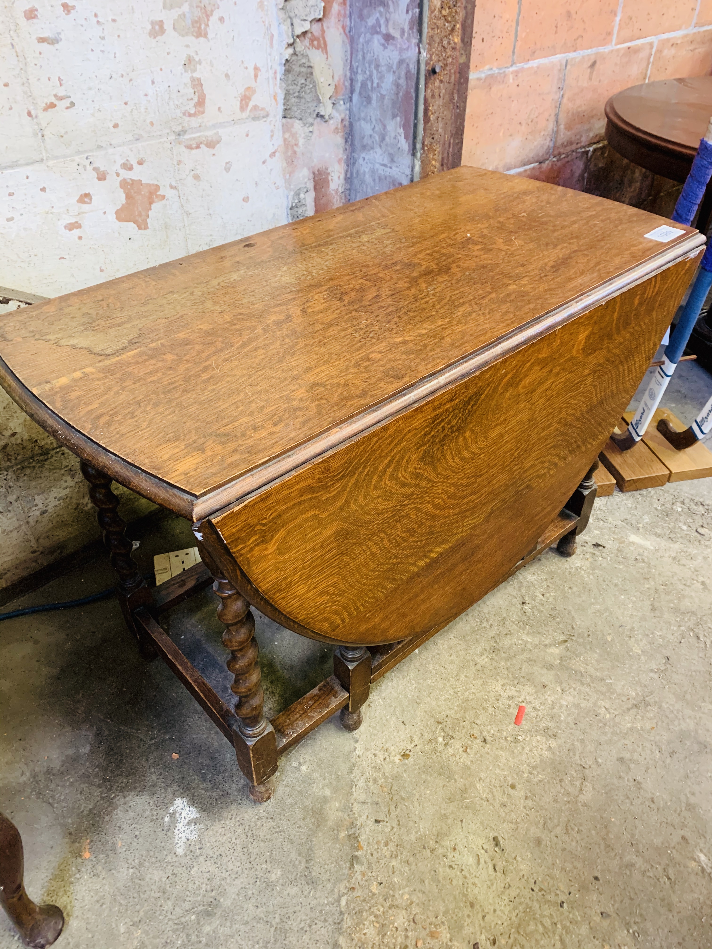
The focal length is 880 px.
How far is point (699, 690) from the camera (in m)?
2.557
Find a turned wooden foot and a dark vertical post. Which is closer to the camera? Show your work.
Turned wooden foot: pixel (246, 691), depth ≈ 207.2 cm
Dark vertical post: pixel (118, 550), depth ≈ 242.7 cm
Compare the depths: 207.2 < 242.7
Closer to the camera: turned wooden foot
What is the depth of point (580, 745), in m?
2.417
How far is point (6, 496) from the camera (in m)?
2.634
